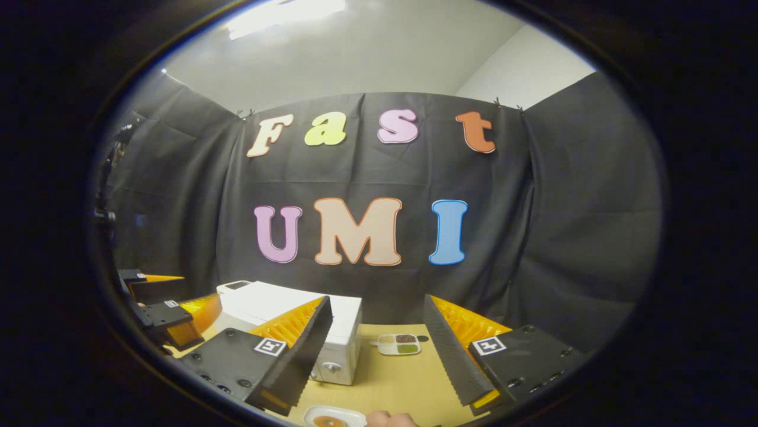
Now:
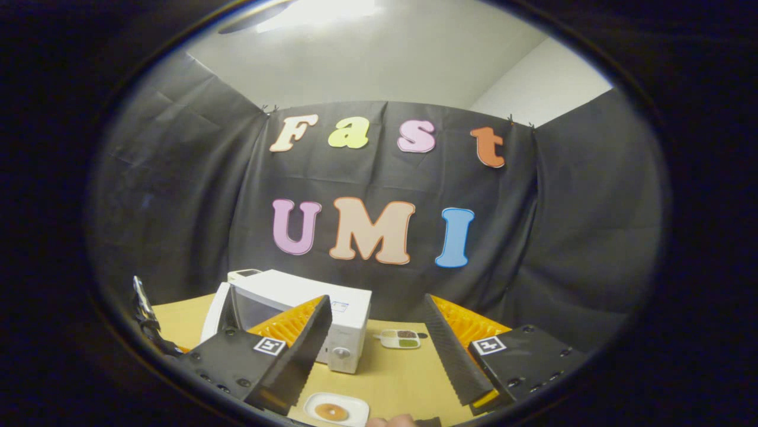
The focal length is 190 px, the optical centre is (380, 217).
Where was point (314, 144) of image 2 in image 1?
[290, 145]
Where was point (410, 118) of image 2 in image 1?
[389, 108]
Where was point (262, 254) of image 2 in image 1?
[249, 265]
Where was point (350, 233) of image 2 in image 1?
[334, 236]
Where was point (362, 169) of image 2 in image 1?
[341, 167]
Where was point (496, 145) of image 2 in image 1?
[485, 129]
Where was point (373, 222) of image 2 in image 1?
[357, 222]
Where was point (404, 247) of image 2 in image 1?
[393, 247]
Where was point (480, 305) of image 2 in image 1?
[483, 301]
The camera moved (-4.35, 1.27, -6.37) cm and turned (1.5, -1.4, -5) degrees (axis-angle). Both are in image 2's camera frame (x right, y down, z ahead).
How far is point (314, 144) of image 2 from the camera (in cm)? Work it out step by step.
In image 1: (290, 145)
Lens distortion: too large to triangulate
Depth ~ 90.3 cm
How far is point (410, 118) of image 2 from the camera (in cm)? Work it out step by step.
In image 1: (389, 108)
Lens distortion: too large to triangulate
Depth ~ 88.3 cm
